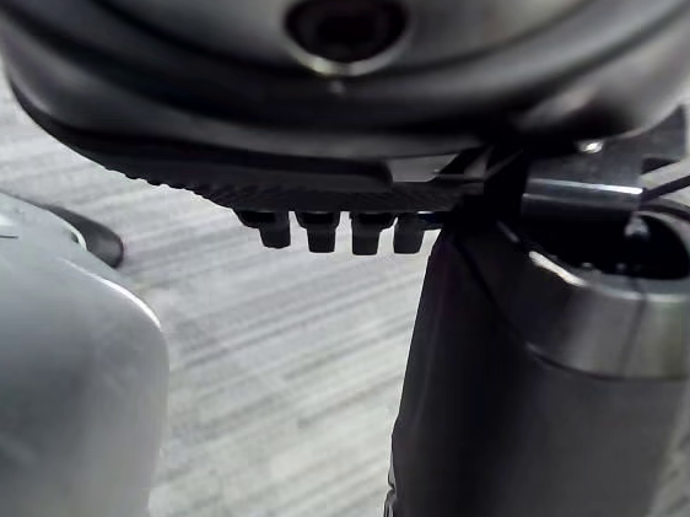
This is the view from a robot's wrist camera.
The camera depth at the spot at column 163, row 177 is 6.4 cm.
distance from the spot at column 464, row 478 to the spot at column 194, row 501 is roughly 61.3 cm
The spot at column 231, row 505 lies at a distance from the spot at column 10, row 377 of about 51.0 cm.
Relative to the camera, the spot at column 205, row 227 sits at a depth of 54.2 cm.
Straight-line distance, the spot at column 205, row 227 to the spot at column 235, row 495: 40.3 cm.
